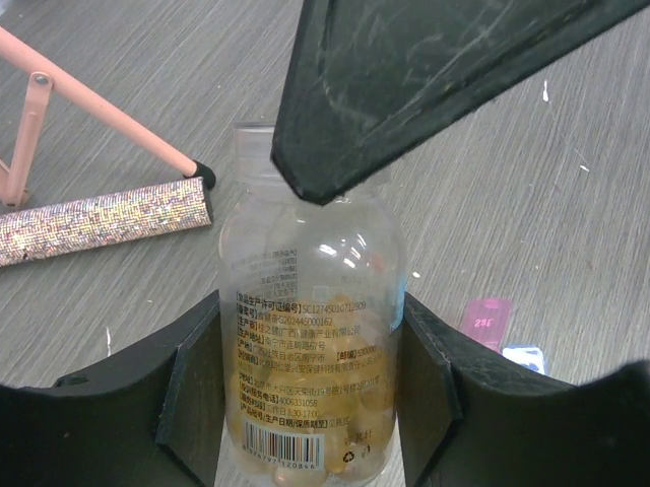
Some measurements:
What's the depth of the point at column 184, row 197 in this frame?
~33.4cm
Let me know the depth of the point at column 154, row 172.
~38.5cm
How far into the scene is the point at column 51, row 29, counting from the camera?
~45.3cm
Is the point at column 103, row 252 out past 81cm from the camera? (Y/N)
N
